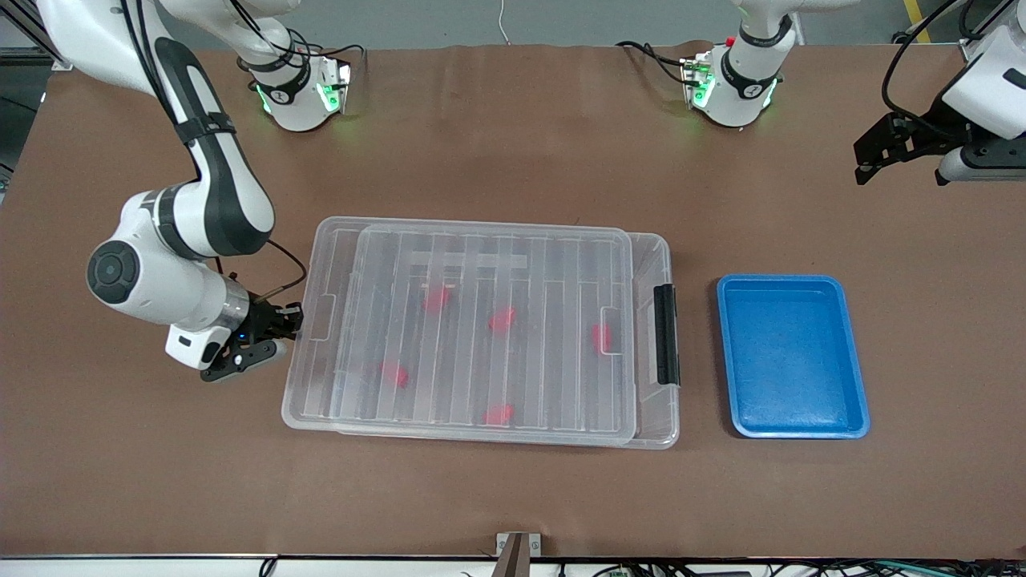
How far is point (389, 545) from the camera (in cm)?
97.4
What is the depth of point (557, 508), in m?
0.985
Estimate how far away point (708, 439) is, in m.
1.026
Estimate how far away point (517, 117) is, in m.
1.297
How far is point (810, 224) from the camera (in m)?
1.190
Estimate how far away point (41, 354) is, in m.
1.106
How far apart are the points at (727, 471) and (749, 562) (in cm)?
16.1
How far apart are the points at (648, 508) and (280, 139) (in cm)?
119.7
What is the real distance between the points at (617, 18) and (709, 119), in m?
1.505
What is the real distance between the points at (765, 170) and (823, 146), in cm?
16.4
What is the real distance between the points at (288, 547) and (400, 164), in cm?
85.8
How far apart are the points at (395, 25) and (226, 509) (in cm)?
229.1
